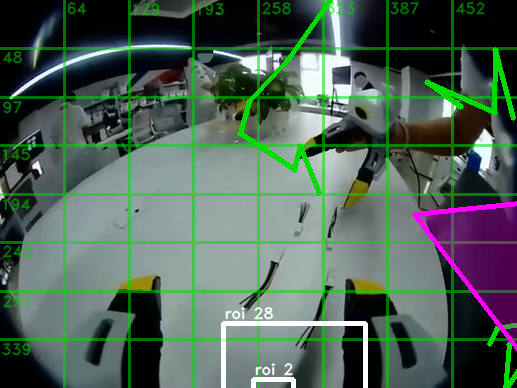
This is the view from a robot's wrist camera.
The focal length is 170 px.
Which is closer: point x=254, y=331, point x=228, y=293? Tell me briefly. Point x=254, y=331 is in front.
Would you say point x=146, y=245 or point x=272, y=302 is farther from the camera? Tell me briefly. I'd go with point x=146, y=245.
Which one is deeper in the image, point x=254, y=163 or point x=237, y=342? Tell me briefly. The more distant is point x=254, y=163.
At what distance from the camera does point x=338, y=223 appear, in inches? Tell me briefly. About 9.9 inches.
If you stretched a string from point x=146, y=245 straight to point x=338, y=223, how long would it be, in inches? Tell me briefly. Roughly 12.1 inches.
